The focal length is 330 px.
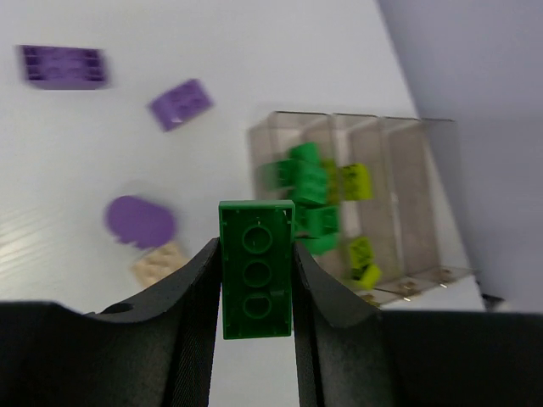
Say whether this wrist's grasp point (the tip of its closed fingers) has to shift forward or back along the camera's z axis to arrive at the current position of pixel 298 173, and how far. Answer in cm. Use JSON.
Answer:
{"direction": "forward", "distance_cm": 20.3}

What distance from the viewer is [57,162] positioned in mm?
293

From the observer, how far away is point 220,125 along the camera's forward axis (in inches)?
14.55

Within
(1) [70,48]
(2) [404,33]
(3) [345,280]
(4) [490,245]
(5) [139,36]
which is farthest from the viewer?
(4) [490,245]

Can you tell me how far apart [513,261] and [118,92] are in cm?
64.1

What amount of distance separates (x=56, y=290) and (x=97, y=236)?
0.056 m

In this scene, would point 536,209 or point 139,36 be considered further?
point 536,209

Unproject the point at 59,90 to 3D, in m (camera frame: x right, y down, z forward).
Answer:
(-0.191, -0.105, 0.297)

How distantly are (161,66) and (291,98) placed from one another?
15.9cm

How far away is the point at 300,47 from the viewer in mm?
431

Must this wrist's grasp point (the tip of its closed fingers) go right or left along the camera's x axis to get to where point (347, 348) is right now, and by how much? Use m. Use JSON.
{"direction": "right", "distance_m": 0.017}

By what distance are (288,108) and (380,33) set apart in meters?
0.223

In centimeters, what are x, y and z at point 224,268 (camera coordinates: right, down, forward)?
(-1.8, 2.5, 13.1)

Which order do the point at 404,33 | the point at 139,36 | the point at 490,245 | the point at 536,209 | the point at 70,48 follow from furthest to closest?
the point at 490,245 → the point at 404,33 → the point at 536,209 → the point at 139,36 → the point at 70,48

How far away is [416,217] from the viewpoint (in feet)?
1.659

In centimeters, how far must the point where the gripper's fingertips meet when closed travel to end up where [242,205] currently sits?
3.0

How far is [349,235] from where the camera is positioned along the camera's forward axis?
44.5 centimetres

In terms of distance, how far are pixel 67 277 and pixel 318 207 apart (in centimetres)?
25.2

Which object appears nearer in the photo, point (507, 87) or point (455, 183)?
point (507, 87)

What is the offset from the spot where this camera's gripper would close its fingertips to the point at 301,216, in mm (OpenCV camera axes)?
(40, -6, 211)

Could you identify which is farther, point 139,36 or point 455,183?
point 455,183

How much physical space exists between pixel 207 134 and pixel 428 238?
1.213ft

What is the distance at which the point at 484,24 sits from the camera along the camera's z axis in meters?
0.439

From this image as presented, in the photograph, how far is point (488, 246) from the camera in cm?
58.0

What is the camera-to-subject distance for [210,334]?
0.117 metres

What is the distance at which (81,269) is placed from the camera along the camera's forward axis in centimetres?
29.6

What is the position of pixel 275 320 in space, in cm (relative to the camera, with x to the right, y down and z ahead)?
(0.2, 4.8, 13.7)
